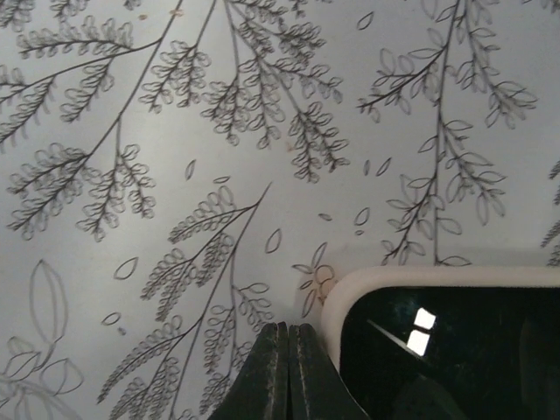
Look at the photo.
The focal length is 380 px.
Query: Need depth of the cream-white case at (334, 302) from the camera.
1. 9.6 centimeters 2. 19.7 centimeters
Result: 1
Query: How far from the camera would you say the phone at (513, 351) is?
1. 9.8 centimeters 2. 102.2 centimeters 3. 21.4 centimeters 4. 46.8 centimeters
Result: 1
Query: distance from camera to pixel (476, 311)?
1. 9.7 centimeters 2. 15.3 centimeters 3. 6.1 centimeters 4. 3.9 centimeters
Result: 1
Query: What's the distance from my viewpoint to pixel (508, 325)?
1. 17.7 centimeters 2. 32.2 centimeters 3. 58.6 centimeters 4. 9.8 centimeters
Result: 4
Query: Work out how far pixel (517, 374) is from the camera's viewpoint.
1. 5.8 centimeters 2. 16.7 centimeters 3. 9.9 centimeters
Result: 3
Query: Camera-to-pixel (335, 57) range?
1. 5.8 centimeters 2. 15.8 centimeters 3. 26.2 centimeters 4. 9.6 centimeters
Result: 4
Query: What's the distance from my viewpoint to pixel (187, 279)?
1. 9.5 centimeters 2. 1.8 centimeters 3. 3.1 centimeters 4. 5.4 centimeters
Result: 1
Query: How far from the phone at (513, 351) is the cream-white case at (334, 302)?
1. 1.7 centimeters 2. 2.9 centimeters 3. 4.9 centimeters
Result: 3
